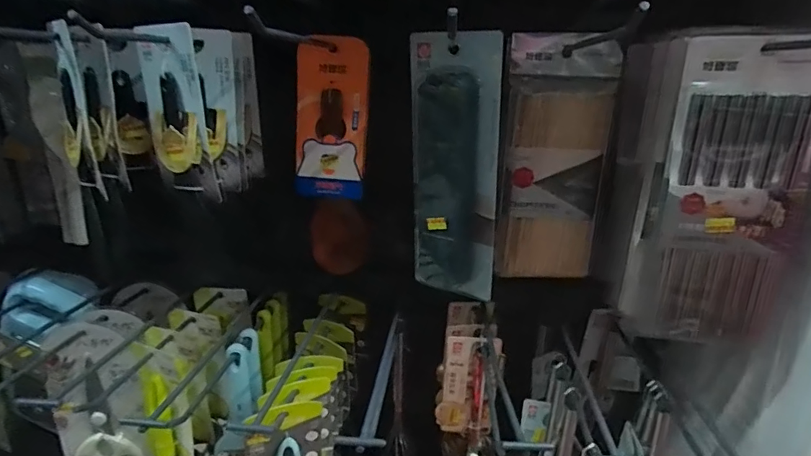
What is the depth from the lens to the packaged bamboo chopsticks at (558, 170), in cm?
51.2
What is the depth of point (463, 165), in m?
0.484
